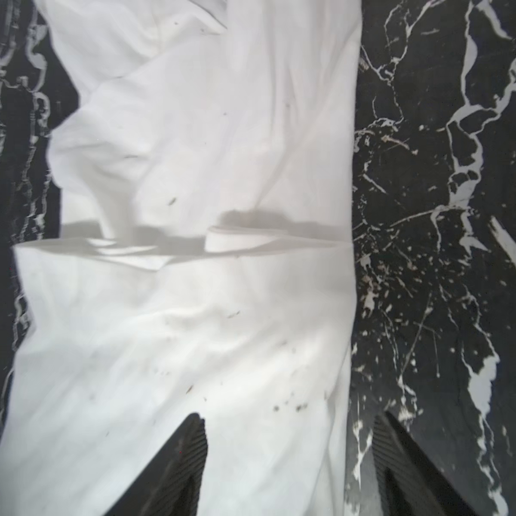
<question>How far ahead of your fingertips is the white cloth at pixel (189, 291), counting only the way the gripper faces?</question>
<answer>The white cloth at pixel (189, 291) is 8 centimetres ahead.</answer>
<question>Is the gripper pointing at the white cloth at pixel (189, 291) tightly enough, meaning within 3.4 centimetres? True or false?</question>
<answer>false</answer>
